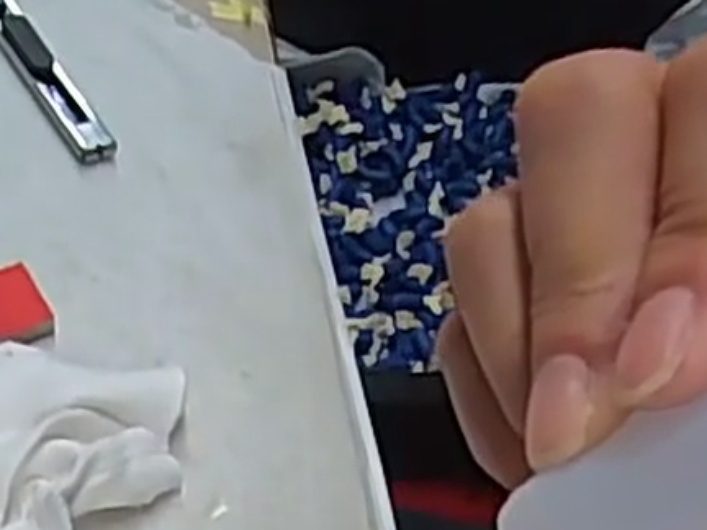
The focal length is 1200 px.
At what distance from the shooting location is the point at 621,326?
146 millimetres

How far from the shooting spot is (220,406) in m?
0.289

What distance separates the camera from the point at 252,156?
0.352m

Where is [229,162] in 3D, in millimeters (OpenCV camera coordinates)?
(-36, -29, 349)

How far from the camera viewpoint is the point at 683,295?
0.139 m

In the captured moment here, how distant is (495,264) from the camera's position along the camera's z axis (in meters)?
0.161

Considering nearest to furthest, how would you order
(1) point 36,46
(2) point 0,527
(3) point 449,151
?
(2) point 0,527 → (1) point 36,46 → (3) point 449,151

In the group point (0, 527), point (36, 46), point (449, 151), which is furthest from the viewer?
point (449, 151)

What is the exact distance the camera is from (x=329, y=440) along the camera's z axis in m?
0.286

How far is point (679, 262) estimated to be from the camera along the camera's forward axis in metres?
0.143

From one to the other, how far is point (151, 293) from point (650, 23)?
52.0 cm

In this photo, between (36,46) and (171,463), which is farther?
(36,46)

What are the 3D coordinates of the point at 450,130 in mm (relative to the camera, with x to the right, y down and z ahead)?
(54, -77, 733)

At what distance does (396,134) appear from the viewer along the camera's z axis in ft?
2.380

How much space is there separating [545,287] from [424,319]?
473 millimetres

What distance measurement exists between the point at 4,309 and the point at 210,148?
0.285ft

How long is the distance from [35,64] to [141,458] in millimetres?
142

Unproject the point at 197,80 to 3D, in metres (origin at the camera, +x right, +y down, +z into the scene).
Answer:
(-0.047, -0.056, 0.367)

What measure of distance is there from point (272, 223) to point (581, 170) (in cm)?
19.3

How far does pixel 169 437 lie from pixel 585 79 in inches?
6.00

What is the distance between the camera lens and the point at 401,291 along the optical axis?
64.7 centimetres
